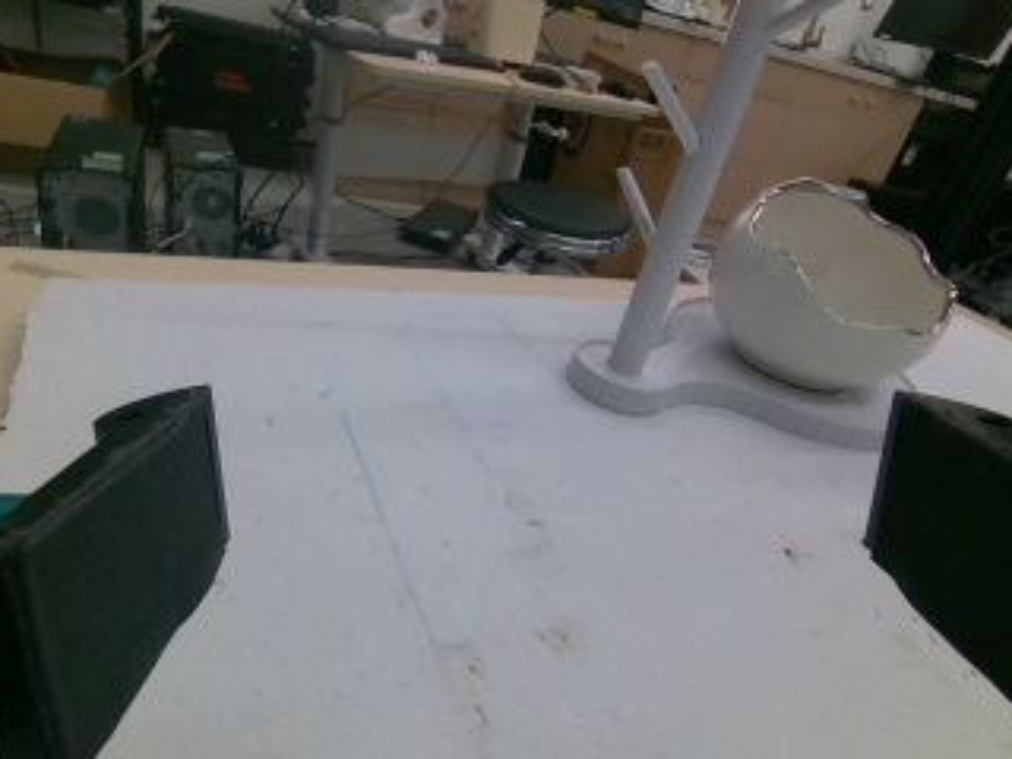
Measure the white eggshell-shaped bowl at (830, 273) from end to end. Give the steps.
Real span ≈ 12.6 cm
Opposite edges: (743, 211), (899, 368)
Span in pixels = √((899 − 743)² + (368 − 211)²) = 221 px
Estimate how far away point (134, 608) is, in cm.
7.0
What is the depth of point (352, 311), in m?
0.410
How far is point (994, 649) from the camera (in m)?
0.072
